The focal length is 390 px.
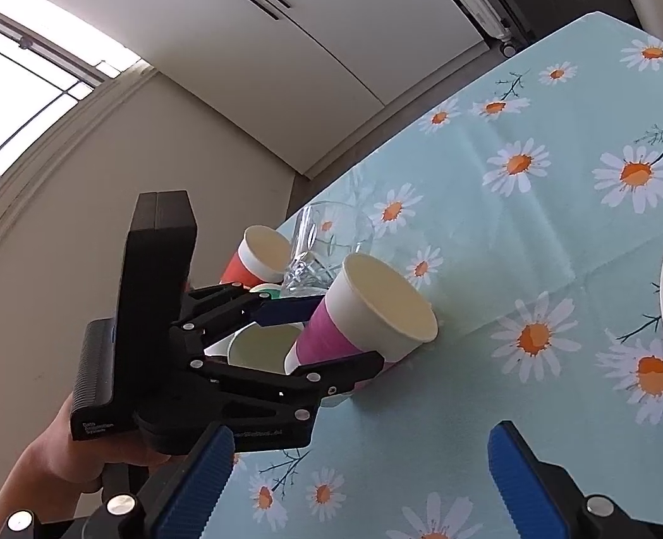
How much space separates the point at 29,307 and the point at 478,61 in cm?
163.7

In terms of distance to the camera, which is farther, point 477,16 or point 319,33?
point 319,33

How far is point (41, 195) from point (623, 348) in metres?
1.164

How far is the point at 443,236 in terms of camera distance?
300mm

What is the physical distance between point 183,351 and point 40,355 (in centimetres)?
73.3

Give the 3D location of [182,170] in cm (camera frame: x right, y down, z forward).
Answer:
(-52.2, -36.1, 127.5)

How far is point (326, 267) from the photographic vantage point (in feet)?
0.992

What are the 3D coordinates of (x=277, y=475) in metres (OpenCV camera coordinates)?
(-0.049, 0.173, 0.296)

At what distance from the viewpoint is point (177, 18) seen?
1.209m

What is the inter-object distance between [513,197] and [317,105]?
4.678ft

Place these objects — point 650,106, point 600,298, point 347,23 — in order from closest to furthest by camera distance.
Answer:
point 600,298, point 650,106, point 347,23

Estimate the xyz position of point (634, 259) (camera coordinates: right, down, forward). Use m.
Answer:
(0.168, -0.013, 0.170)

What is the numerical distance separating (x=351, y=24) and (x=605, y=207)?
1395mm

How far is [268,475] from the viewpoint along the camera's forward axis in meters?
0.302

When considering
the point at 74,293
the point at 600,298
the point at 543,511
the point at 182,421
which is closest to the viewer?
the point at 543,511

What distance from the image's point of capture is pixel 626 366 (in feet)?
0.482

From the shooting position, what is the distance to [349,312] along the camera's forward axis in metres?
0.223

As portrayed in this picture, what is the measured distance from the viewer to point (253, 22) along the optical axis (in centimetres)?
125.5

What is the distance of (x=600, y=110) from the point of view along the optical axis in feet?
0.775

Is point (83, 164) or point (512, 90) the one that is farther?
point (83, 164)

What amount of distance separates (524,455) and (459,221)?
236 mm

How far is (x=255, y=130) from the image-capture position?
5.291ft
